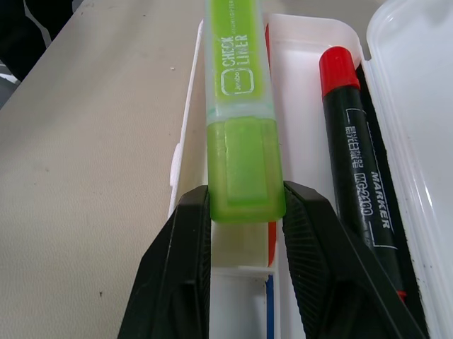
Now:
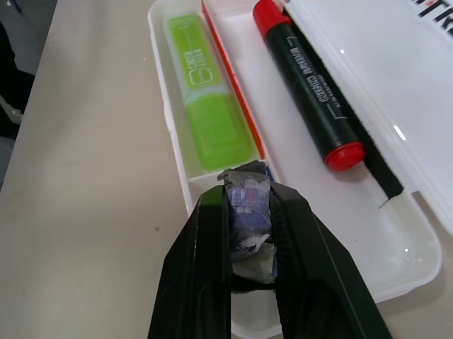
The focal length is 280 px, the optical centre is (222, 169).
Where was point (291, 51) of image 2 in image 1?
[347, 129]
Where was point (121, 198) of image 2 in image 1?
[86, 239]
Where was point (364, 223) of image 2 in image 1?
out of view
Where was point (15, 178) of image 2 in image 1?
out of view
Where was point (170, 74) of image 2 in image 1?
[199, 101]
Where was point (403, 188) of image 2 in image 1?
out of view
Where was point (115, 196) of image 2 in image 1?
[80, 234]
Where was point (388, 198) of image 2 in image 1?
out of view
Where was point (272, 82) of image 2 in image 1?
[313, 152]
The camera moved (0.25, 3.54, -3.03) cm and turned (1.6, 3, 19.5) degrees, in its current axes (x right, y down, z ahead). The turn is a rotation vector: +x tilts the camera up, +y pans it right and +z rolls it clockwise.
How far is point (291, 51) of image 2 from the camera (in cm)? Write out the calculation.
In image 1: (347, 129)
Lens distortion: small
With the camera's turn undone = (347, 129) rotated by (-1.6, -3, -19.5) degrees = (311, 102)
Disparity in y = 102 - 51 = 51 px
Pixels from centre = 102 - 169 = -67 px
Depth = (focal length * move down - pixels from centre * move ahead) / disparity = (280 * 3.54 - (-67) * (-3.03)) / 51 = (991.2 - 203.01) / 51 = 788.19 / 51 = 15.5 cm
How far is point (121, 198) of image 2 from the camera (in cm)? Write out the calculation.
In image 1: (86, 239)
Lens distortion: small
With the camera's turn undone = (86, 239) rotated by (-1.6, -3, -19.5) degrees = (100, 295)
Disparity in y = 295 - 198 = 97 px
Pixels from centre = 295 - 169 = 126 px
Depth = (focal length * move down - pixels from centre * move ahead) / disparity = (280 * 3.54 - 126 * (-3.03)) / 97 = (991.2 - (-381.78)) / 97 = 1372.98 / 97 = 14.2 cm
